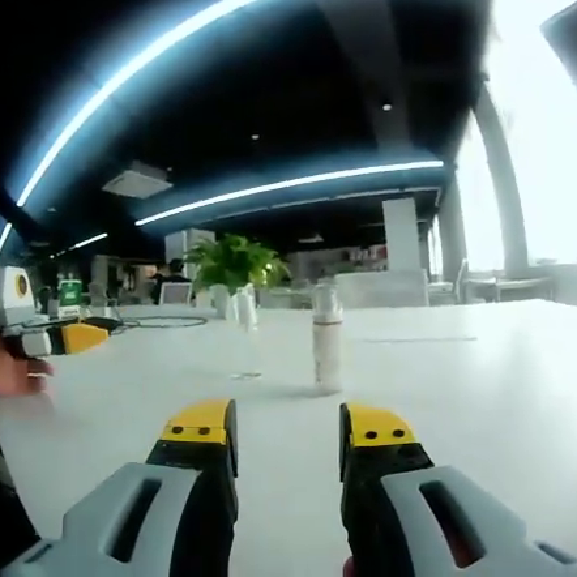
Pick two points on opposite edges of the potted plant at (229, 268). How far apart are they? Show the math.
Real size ≈ 27.0 cm
Edges: (202, 289), (262, 244)
Apparent size = √((262 - 202)² + (289 - 244)²) = 75 px
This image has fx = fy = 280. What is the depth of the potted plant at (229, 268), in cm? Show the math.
Distance = focal length × real size / apparent size = 280 × 27.0 / 75 = 100.8 cm
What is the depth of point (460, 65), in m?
1.70
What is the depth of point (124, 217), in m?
4.52
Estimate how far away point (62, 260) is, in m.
4.27
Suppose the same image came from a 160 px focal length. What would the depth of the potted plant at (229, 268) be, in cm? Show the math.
Distance = focal length × real size / apparent size = 160 × 27.0 / 75 = 57.6 cm
